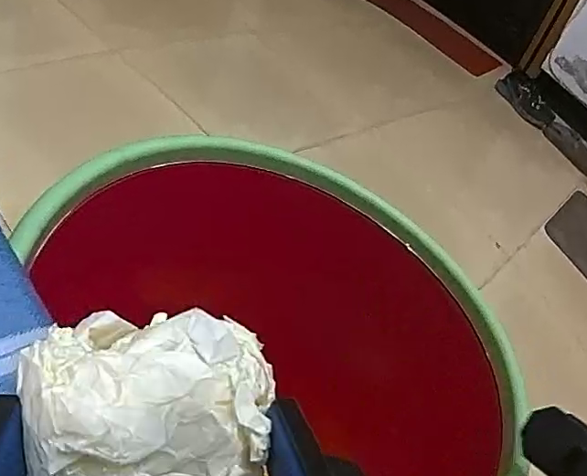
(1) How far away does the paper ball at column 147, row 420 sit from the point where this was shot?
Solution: 97 mm
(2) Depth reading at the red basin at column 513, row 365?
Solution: 252 mm
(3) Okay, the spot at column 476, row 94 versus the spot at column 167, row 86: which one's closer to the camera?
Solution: The spot at column 167, row 86
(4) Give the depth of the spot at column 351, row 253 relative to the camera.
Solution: 324 mm
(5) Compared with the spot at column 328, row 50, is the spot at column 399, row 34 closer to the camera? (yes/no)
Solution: No
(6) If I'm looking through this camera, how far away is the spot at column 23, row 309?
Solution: 164 mm
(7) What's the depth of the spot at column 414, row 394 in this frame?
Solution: 306 mm
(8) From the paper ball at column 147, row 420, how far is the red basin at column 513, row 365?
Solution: 206 mm
